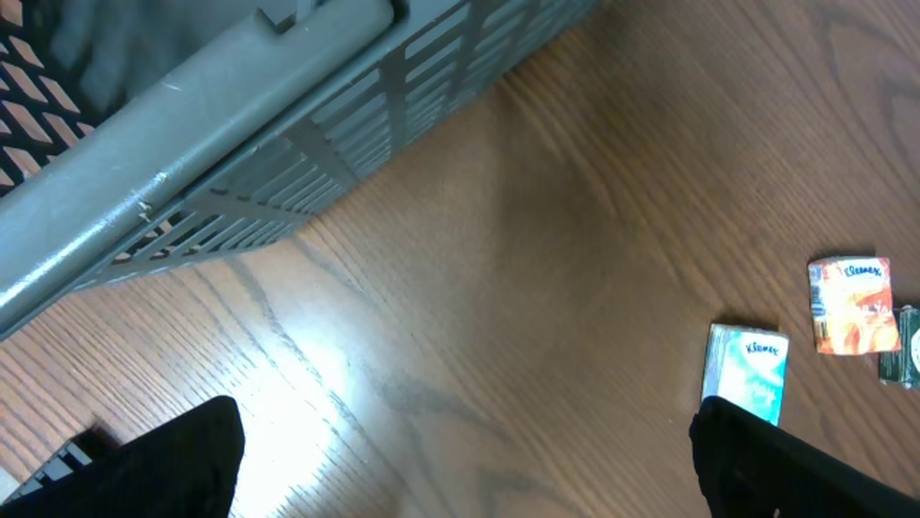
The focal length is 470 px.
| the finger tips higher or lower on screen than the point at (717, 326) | lower |
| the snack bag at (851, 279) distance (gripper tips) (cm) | 39.6 |
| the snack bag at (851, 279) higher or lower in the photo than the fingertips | higher |
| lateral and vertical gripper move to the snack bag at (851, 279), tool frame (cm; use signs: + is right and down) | [29.8, 9.7] |
